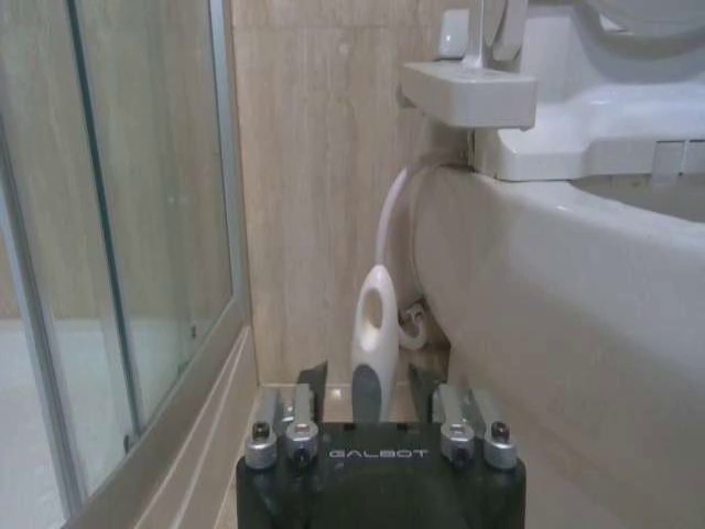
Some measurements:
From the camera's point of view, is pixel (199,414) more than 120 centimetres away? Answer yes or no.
No
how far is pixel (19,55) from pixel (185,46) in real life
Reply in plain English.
Estimated: 31.7 centimetres.
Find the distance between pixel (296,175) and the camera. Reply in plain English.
About 66.3 centimetres from the camera.
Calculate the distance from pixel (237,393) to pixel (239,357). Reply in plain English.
They're about 5.3 centimetres apart.
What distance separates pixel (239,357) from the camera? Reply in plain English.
Approximately 67.6 centimetres.
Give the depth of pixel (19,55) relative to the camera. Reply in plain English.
Pixel (19,55) sits about 27.1 centimetres away.
